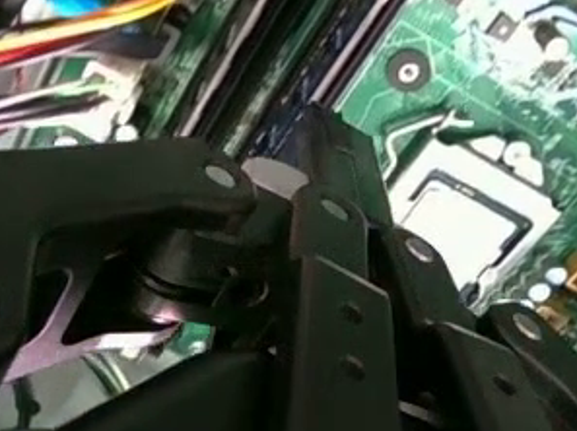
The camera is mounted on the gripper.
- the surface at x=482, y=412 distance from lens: 0.090m
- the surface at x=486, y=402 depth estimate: 0.091m
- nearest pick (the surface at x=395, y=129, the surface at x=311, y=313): the surface at x=311, y=313
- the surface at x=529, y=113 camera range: 0.209m
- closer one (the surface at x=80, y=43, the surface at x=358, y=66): the surface at x=80, y=43
